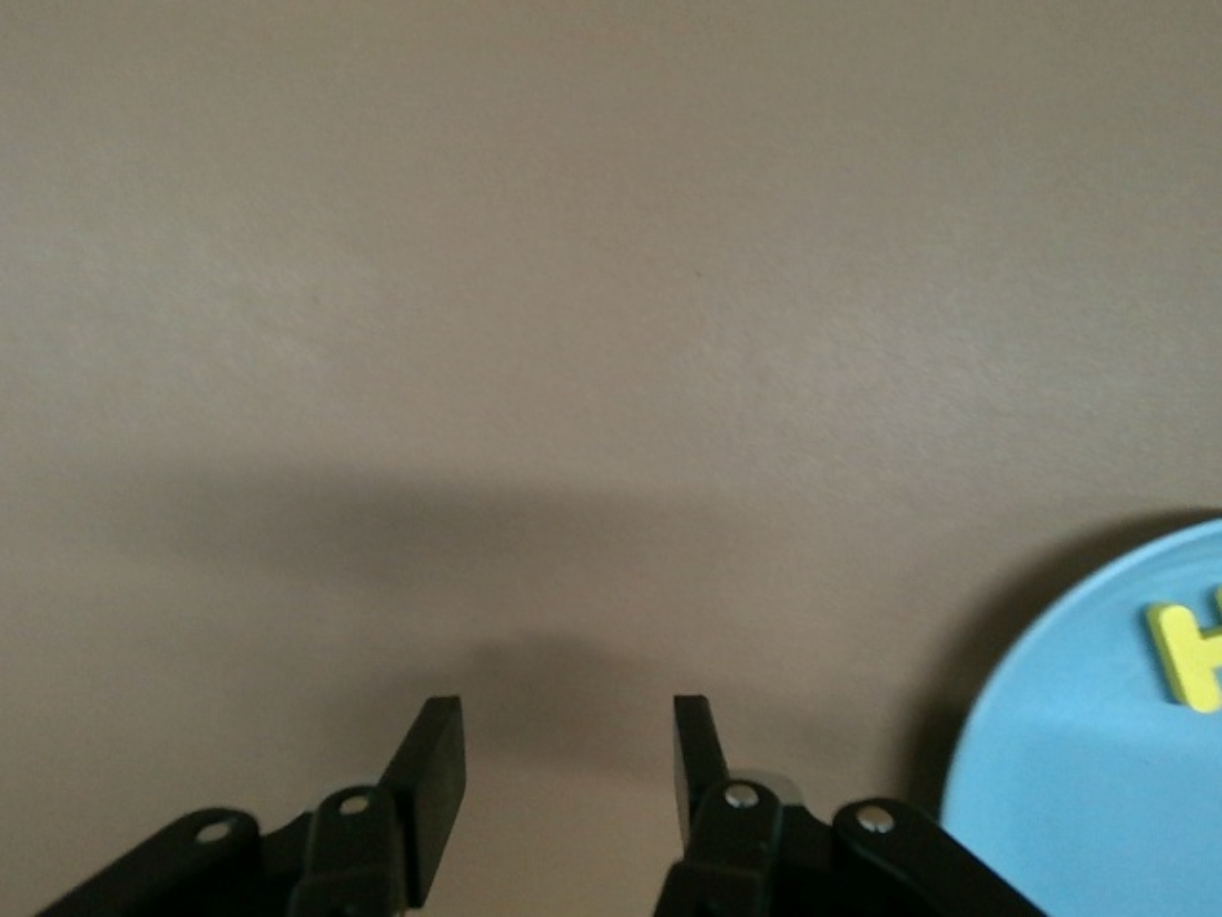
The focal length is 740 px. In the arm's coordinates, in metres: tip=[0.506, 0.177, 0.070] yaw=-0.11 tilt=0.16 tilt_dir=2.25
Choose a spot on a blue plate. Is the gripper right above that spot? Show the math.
Blue plate: at (1083, 788)
Spot straight below the gripper: (606, 645)
Offset right in the image: about 0.144 m
Offset up in the image: about -0.040 m
Image right, in the arm's axes = (cos(yaw), sin(yaw)) = (cos(-0.11), sin(-0.11)) = (0.994, -0.110)
Image up, in the arm's axes = (-sin(yaw), cos(yaw)) = (0.110, 0.994)
Move = offset right * image right + offset up * image up = 0.144 * (0.994, -0.110) + (-0.040) * (0.110, 0.994) = (0.139, -0.056) m
Target = tip + move = (0.506, 0.177) + (0.139, -0.056) = (0.645, 0.121) m
Distance to move = sqrt(0.139^2 + (-0.056)^2) = 0.150 m
Lined up (within 0.02 m)? 0.150 >= 0.02, so no
